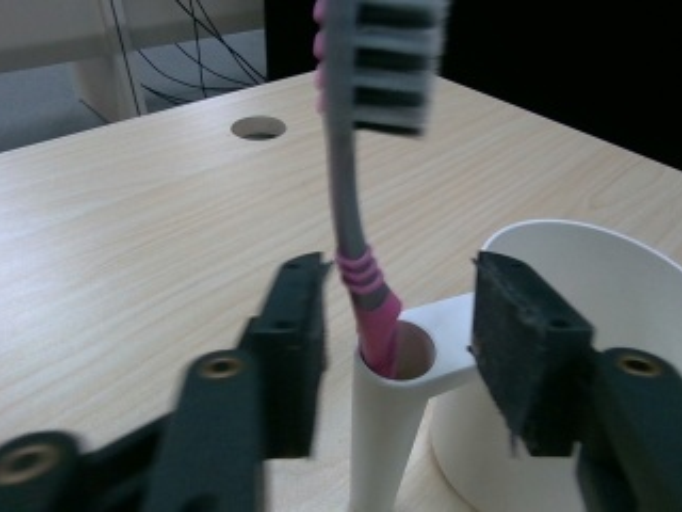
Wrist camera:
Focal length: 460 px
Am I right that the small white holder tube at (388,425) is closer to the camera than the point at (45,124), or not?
Yep.

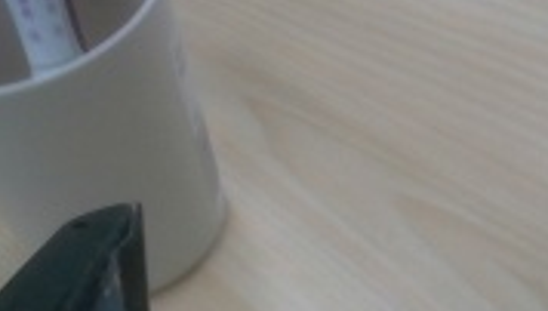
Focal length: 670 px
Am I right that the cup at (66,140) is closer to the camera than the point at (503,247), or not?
Yep.

